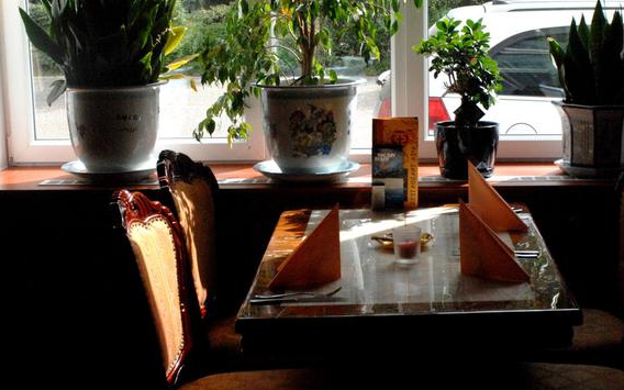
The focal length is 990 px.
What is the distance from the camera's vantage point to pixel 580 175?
2776 mm

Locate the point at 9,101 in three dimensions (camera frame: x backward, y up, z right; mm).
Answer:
(-3137, 290, -937)

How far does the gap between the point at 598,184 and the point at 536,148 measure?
0.38 m

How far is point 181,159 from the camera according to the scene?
2.53m

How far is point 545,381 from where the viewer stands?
205 cm

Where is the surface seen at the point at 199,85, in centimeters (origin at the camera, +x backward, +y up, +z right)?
(-311, 34, -35)

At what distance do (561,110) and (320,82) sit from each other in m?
0.70

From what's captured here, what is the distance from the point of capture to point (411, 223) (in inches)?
94.9

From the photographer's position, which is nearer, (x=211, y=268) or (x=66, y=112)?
(x=211, y=268)

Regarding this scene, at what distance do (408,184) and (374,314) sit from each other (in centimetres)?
94

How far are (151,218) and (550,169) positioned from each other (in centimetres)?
139

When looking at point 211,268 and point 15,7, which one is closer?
point 211,268

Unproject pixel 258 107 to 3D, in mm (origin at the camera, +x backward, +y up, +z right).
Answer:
(-3081, 273, -165)

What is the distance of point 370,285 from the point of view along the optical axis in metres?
1.87

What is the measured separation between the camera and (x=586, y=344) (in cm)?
235

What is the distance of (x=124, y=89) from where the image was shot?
9.20 ft

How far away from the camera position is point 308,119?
110 inches

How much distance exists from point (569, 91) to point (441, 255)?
93 cm

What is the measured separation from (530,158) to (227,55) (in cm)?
101

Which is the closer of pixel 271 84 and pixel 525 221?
pixel 525 221

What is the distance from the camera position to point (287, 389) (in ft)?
6.77
